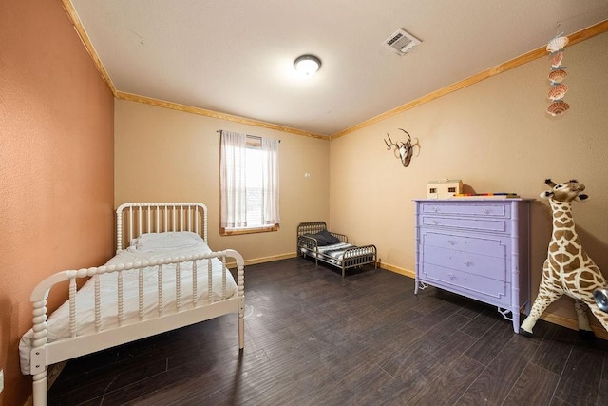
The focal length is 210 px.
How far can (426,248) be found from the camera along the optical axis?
2498 millimetres

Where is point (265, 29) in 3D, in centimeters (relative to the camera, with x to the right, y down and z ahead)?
(-32, -145, 178)

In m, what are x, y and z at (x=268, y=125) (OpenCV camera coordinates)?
(-0.66, -1.42, 3.90)

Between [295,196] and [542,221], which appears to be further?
[295,196]

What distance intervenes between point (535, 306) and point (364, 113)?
3.04 metres

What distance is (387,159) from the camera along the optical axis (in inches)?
137

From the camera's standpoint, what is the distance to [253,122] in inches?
147

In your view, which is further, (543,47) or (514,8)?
(543,47)

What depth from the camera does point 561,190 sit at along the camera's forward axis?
5.39 ft

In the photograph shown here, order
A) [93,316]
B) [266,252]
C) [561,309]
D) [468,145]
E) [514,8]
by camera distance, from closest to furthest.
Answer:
[93,316], [514,8], [561,309], [468,145], [266,252]

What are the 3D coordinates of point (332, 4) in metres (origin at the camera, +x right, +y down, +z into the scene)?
(0.21, -1.45, 1.55)

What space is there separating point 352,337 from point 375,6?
258cm

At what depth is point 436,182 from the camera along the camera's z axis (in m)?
2.59

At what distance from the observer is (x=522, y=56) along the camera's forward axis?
209 cm

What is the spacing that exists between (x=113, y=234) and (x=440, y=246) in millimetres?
3987

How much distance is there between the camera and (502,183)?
2260 mm

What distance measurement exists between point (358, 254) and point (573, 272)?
2127mm

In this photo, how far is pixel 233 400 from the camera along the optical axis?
3.95 feet

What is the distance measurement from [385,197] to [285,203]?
183cm

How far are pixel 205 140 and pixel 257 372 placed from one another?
3.14m

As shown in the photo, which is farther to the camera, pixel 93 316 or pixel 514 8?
pixel 514 8

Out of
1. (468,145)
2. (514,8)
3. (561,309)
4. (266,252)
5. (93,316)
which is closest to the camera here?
(93,316)

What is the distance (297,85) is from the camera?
8.61 ft
